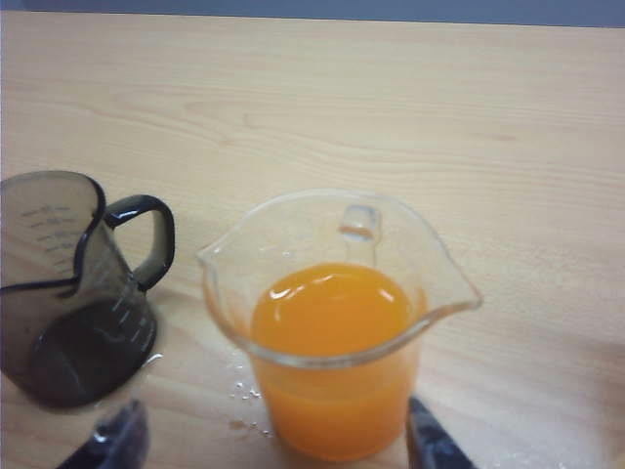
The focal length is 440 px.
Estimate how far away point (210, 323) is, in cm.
17.6
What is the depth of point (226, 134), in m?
0.288
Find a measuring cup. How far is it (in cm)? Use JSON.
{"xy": [79, 322], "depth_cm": 13.4}
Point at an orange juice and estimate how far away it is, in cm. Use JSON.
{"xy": [328, 310], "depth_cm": 13.5}
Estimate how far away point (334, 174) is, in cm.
24.5
